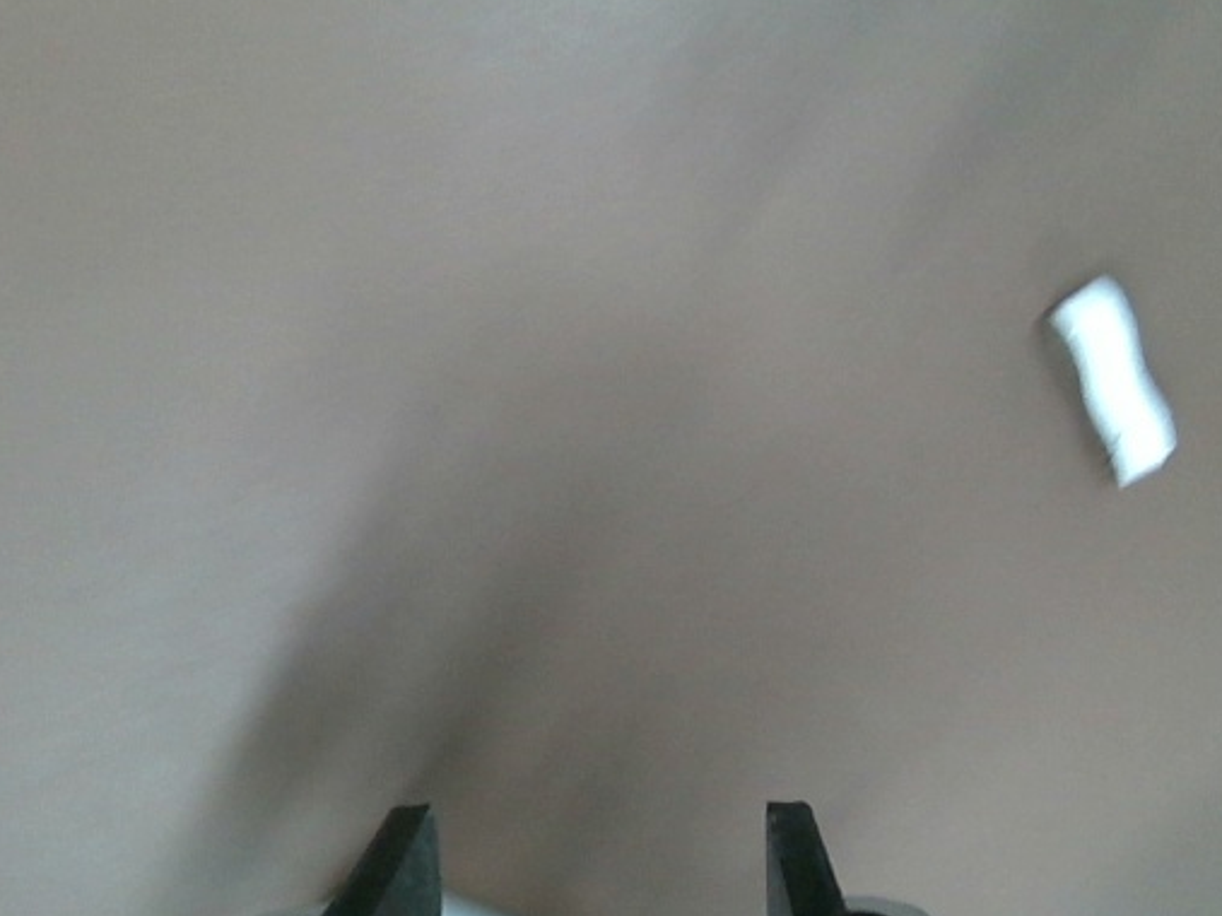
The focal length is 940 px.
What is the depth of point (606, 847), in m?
0.382
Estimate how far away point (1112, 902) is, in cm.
42.8
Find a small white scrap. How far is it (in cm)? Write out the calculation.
Position in the image: (1117, 384)
Edge pixels: (1082, 393), (1145, 368)
Size in pixels = sqrt((1145 - 1082)**2 + (393 - 368)**2) = 68 px
True size ~ 2.4 cm
Depth = focal length * true size / size in pixels = 940 * 2.4 / 68 = 33.2 cm
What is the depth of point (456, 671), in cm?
34.6
